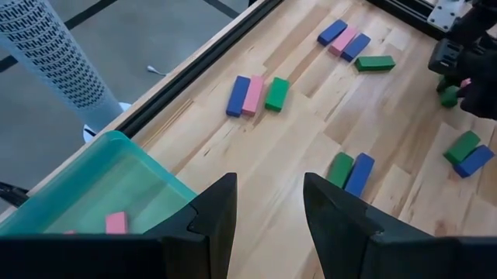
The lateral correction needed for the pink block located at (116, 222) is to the left.
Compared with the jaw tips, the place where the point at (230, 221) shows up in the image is lower.
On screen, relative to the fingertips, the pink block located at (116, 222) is lower.
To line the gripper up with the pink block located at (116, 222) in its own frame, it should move 18.8 cm left and 15.9 cm down.
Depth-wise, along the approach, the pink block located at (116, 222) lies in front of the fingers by 17.8 cm.
